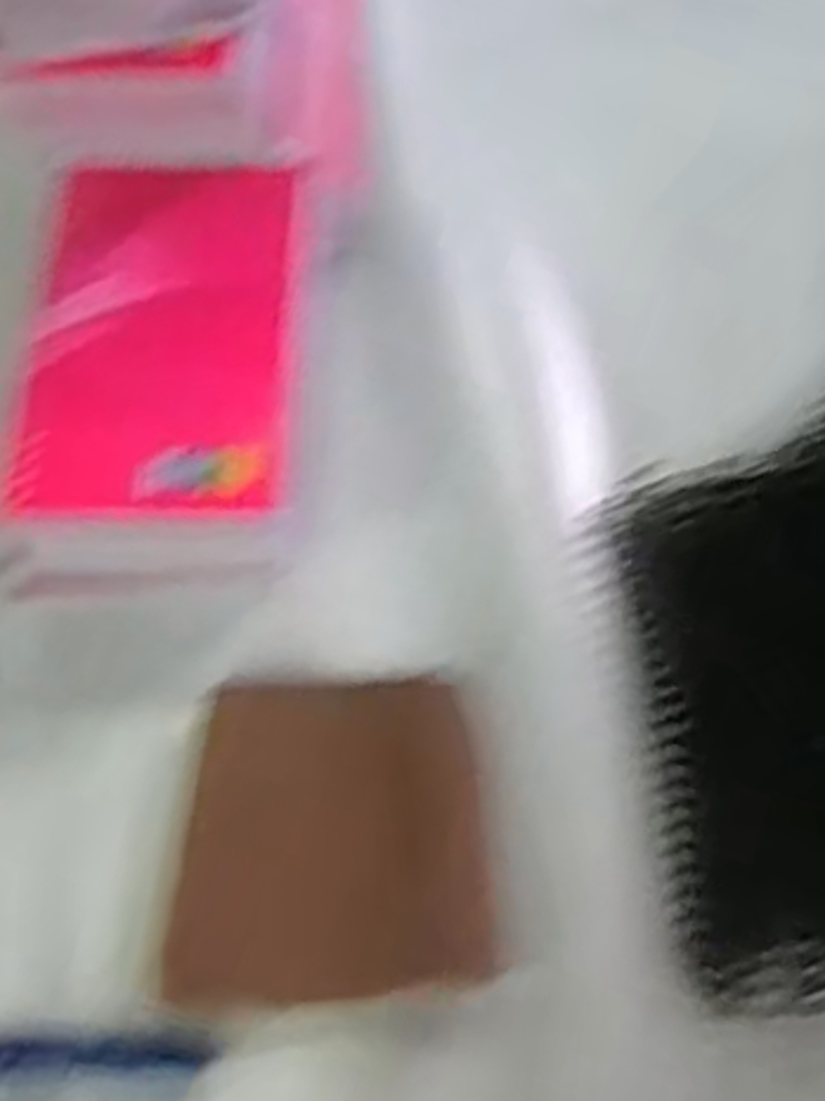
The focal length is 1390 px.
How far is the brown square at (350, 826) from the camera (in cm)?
38.5
